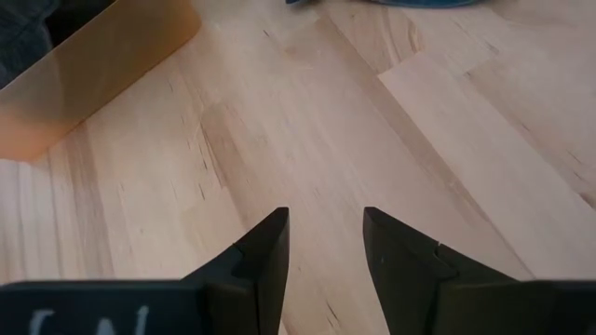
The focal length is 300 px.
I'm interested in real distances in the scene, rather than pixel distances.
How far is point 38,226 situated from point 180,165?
0.504 ft

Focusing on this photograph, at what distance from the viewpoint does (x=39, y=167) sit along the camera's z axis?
0.980 feet

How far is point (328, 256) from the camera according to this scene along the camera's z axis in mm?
192

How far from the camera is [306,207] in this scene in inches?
8.12

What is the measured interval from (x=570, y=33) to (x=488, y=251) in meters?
0.151

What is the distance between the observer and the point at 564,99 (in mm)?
180

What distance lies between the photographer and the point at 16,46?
231 mm

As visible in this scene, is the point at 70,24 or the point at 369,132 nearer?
the point at 369,132

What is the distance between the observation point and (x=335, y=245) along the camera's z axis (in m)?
0.192

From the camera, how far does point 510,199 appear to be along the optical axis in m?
0.172

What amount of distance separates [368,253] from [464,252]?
103mm

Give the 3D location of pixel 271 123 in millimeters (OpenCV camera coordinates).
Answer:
(-23, -37, 236)

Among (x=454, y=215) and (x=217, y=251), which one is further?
(x=217, y=251)

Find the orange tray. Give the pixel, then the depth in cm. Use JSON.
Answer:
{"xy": [85, 85], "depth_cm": 27.2}

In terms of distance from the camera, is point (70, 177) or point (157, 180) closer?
point (157, 180)

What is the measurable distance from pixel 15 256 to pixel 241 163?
23.1cm

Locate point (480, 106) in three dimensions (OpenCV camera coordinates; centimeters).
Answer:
(11.6, -4.1, 19.3)

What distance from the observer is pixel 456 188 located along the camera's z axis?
18.2 cm
